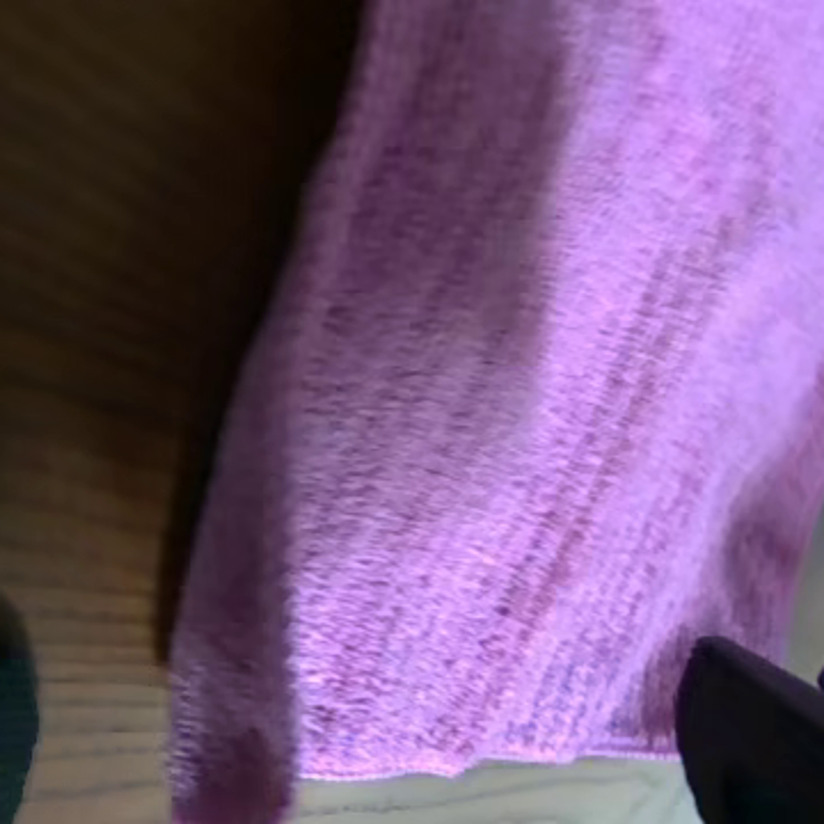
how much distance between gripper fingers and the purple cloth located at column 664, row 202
Distance is 4.8 in.
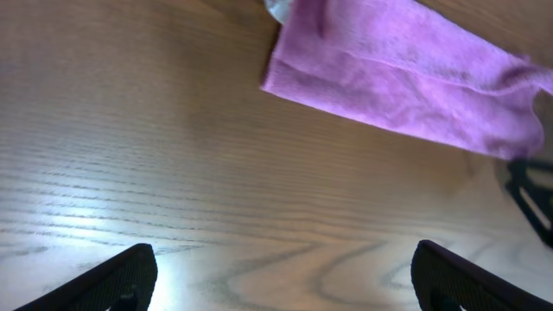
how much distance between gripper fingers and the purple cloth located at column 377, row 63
Distance is 8.4 in.
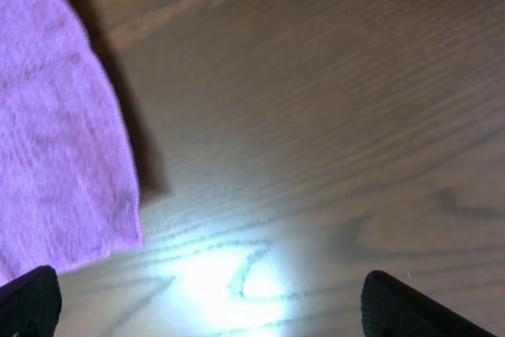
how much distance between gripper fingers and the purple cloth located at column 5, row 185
Distance is 10.4 in.
